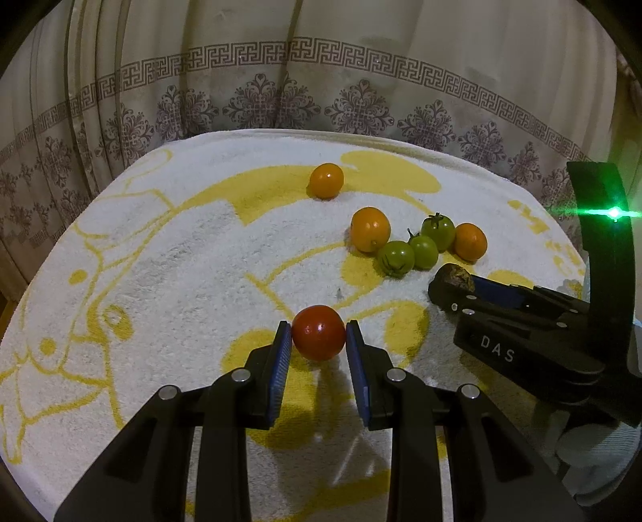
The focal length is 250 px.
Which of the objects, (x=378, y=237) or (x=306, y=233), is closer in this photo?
(x=378, y=237)

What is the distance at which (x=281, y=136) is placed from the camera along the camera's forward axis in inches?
14.59

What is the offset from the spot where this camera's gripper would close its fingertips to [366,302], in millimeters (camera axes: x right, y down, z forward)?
(36, -7, 45)

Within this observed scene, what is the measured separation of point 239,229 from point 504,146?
0.615 meters

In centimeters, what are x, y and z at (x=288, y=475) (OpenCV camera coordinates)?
(-1.5, 10.8, 9.2)

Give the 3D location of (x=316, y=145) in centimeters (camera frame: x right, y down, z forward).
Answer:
(-0.3, -19.2, 36.6)

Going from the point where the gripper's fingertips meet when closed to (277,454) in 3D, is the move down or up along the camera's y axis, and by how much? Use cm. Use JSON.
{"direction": "down", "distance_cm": 6.4}

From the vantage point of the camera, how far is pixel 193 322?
143mm

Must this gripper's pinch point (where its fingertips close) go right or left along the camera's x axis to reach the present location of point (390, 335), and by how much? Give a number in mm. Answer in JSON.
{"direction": "right", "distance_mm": 49}

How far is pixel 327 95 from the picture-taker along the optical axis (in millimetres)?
382

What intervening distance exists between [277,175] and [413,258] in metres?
0.175

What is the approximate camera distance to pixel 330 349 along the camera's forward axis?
0.382 feet

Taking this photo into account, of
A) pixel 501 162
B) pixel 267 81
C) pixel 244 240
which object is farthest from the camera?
pixel 501 162

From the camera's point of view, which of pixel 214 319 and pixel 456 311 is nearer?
pixel 214 319

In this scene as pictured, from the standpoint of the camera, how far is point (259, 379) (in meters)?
0.077

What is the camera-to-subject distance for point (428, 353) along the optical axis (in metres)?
0.151

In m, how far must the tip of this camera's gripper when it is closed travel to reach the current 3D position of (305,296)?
0.045

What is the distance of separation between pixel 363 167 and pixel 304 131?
131mm

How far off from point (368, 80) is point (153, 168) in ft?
1.323

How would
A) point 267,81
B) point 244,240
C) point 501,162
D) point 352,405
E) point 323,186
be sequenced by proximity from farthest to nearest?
point 501,162 → point 267,81 → point 323,186 → point 244,240 → point 352,405

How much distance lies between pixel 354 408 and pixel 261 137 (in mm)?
391

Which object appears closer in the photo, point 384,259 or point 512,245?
point 384,259

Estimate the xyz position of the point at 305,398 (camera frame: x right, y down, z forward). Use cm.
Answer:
(-0.7, 7.5, 12.4)

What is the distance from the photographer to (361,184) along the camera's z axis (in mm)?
284

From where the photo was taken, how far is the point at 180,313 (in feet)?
0.475

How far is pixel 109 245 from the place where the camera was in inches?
6.87

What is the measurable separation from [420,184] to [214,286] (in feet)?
0.965
